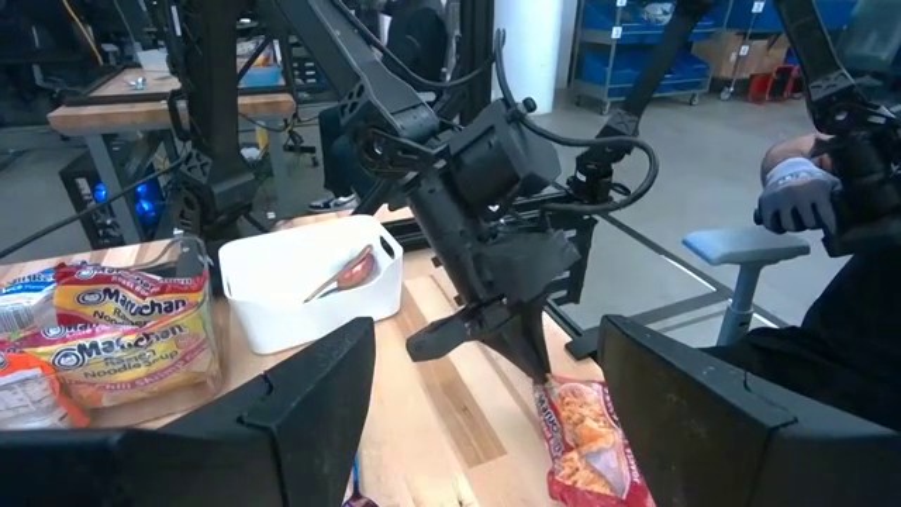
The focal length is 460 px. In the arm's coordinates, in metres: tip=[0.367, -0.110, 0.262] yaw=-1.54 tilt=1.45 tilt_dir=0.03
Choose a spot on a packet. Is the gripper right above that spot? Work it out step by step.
Packet: pixel (584, 437)
Where the gripper would land: below the picture
Error right in the picture ≈ 0.089 m
Error up in the picture ≈ 0.168 m
Picture right, in the arm's axes = (cos(yaw), sin(yaw)) = (cos(-1.54), sin(-1.54)) = (0.031, -1.000)
Picture up, in the arm's axes = (-sin(yaw), cos(yaw)) = (1.000, 0.031)
Move = error right × picture right + error up × picture up = 0.089 × (0.031, -1.000) + 0.168 × (1.000, 0.031) = (0.171, -0.084) m
Target = tip + move = (0.367, -0.110) + (0.171, -0.084) = (0.538, -0.194) m
Distance to move = √(0.171² + (-0.084)²) = 0.191 m
Lined up (within 0.02 m)? 0.191 ≥ 0.02, so no
